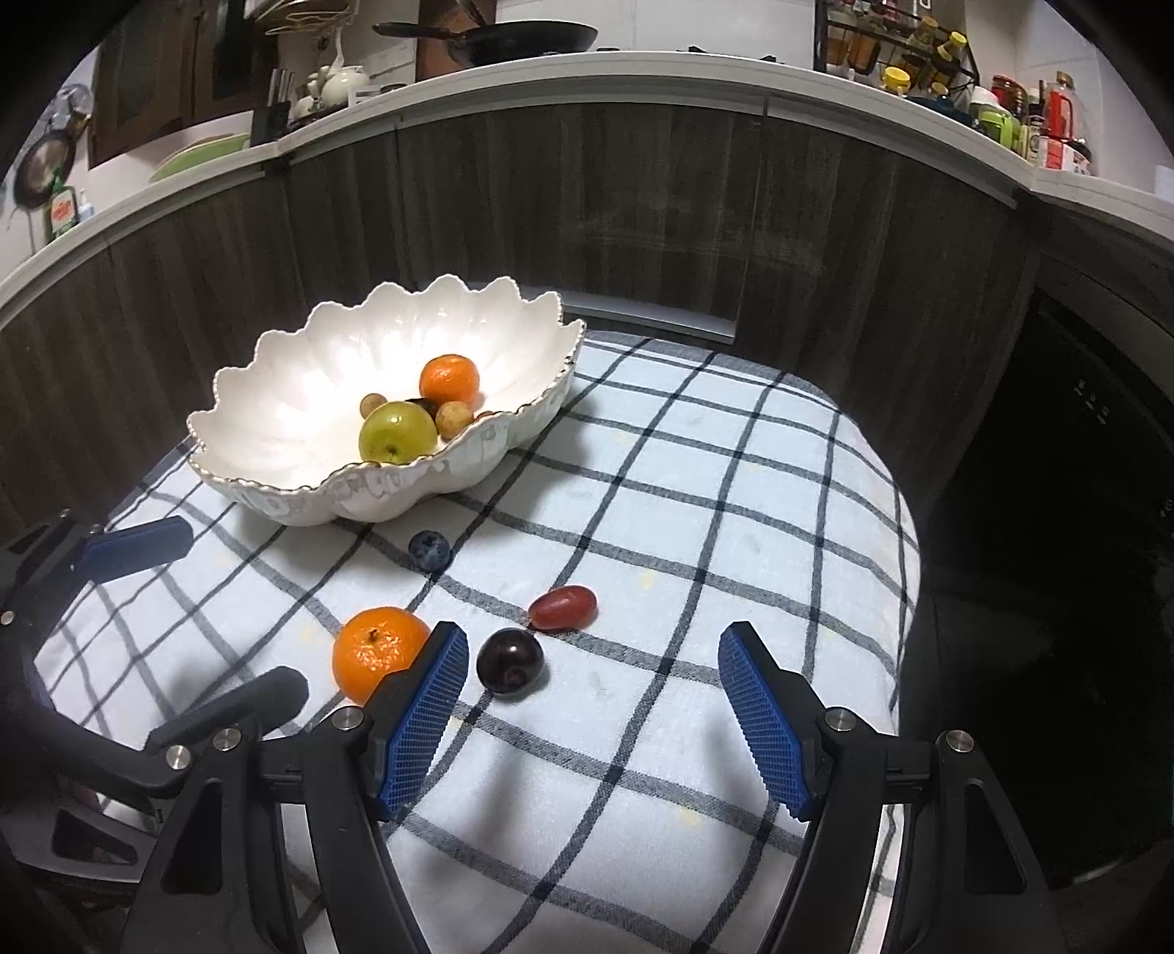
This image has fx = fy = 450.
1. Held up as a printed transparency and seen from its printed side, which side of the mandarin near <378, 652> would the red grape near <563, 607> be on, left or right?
right
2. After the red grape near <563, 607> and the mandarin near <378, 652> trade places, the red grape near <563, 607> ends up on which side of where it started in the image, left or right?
left
